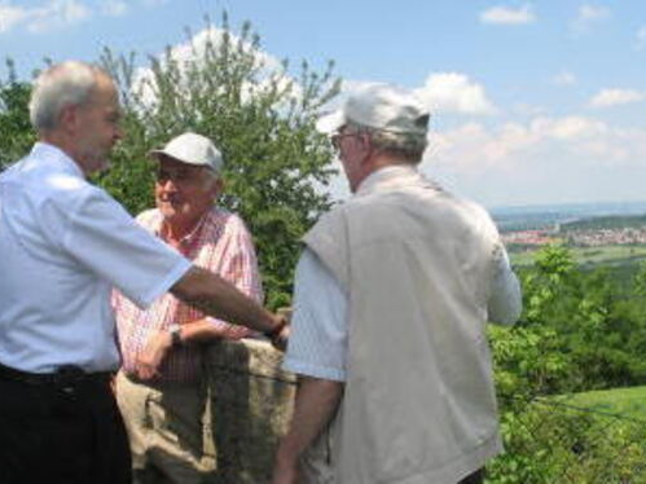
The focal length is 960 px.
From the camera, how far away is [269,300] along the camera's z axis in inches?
732

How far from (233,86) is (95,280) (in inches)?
965

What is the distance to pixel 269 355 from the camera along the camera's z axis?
9.01ft

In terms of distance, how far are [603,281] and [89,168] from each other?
211 feet

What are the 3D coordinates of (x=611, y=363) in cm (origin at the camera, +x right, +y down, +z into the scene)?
(1858, 779, 6162)

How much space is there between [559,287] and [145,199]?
1532cm

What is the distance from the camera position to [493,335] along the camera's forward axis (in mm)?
7995

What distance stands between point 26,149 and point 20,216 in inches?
827

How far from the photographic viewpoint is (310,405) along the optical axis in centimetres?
222

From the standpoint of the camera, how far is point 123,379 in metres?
3.12

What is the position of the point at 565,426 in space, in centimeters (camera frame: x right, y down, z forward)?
(195, 148, 770)

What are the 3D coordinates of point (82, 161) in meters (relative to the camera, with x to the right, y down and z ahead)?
(-0.62, -0.21, 2.45)

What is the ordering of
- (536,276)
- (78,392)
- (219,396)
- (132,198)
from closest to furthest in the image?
(78,392) < (219,396) < (536,276) < (132,198)

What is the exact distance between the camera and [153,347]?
9.53 feet

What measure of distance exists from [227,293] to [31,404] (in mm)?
538

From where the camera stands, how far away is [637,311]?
214ft

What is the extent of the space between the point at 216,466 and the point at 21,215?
112cm

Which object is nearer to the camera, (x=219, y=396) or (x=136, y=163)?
(x=219, y=396)

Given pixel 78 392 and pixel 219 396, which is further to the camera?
pixel 219 396

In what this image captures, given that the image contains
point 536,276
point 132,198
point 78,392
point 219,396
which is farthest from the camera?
point 132,198

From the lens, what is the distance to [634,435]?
7727 mm

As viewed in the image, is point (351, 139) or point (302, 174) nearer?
point (351, 139)

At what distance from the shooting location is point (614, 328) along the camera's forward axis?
62.9 meters
